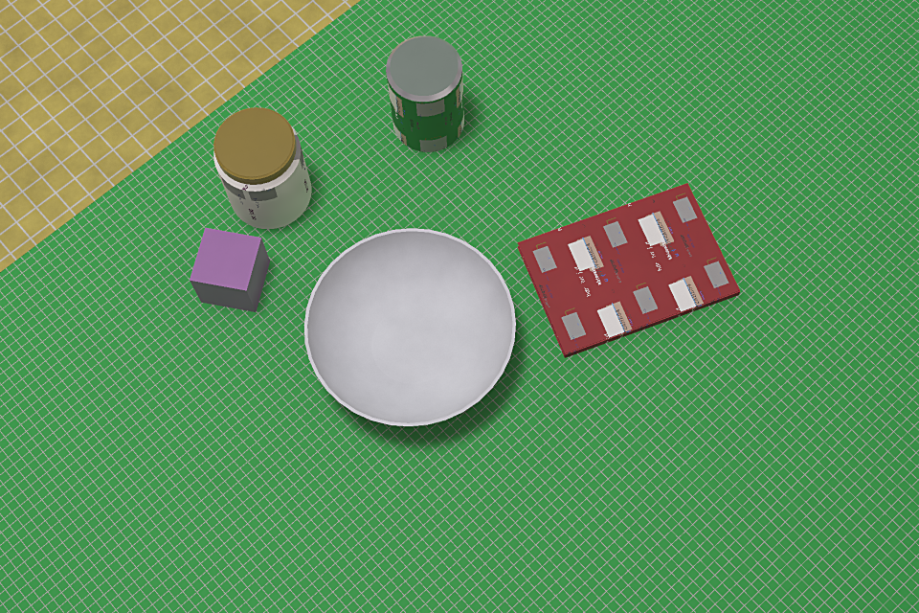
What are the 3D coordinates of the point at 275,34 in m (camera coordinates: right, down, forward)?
(-0.305, -0.451, 2.265)

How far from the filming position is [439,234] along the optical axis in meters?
1.308

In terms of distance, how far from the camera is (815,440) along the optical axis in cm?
128.5

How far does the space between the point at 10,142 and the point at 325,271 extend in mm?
1107

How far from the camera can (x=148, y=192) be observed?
139.6 centimetres

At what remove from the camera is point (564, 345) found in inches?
51.72

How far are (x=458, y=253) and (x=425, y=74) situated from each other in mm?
175

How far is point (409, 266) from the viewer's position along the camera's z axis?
133.7 cm

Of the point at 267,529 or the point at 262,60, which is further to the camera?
the point at 262,60

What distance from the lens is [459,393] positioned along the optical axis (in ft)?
4.235

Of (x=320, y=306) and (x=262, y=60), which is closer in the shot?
(x=320, y=306)

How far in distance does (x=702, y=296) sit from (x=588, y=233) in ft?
0.420

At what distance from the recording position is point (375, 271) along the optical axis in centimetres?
133.3

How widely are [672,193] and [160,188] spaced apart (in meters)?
0.520

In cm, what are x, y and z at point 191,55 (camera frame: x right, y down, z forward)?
(-44.1, -41.4, 225.3)

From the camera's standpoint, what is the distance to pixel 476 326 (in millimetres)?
1322

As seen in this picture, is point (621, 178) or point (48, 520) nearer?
point (48, 520)
